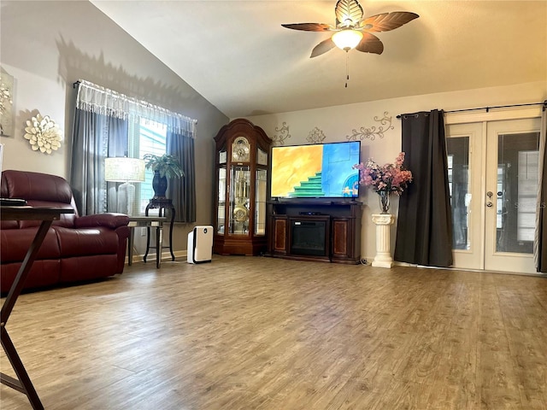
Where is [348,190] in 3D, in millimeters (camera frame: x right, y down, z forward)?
(1069, -214, 5426)

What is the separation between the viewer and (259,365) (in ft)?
5.39

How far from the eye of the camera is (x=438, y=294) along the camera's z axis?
3.32 metres

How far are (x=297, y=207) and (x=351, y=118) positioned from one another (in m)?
1.61

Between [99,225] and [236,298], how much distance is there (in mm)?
1639

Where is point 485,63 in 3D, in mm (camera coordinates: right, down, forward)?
(2477, -1656, 4445)

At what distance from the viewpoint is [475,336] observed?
83.6 inches

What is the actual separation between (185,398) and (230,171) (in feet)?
16.3

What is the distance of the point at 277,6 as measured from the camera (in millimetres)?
3994

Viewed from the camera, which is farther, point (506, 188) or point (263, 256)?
point (263, 256)

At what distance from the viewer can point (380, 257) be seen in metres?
5.11

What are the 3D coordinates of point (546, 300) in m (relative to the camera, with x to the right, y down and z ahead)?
(2.27, 0.79, 3.16)

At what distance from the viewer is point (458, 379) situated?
154 centimetres

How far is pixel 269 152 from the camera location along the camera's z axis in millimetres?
6363

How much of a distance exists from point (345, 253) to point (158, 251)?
8.35 feet

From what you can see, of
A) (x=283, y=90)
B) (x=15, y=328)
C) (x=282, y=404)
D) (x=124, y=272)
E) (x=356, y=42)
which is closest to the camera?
(x=282, y=404)

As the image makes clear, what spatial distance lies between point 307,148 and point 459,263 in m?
2.66

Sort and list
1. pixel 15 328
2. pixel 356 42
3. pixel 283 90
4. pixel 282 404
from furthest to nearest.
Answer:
pixel 283 90 > pixel 356 42 > pixel 15 328 > pixel 282 404

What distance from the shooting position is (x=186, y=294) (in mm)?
3078

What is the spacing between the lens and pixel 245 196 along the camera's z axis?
6086mm

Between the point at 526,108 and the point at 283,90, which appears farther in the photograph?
the point at 283,90

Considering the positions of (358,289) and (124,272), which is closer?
(358,289)

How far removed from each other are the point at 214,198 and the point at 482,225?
399cm
